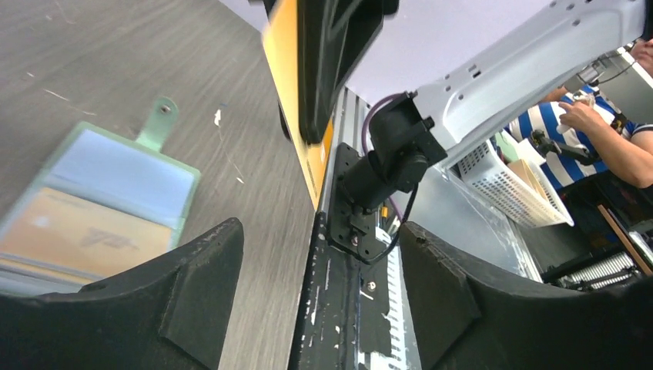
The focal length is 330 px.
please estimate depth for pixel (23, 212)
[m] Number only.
0.201
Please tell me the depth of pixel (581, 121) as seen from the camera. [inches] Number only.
46.8
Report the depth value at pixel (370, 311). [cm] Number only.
35.4
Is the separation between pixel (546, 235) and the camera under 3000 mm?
Nope.
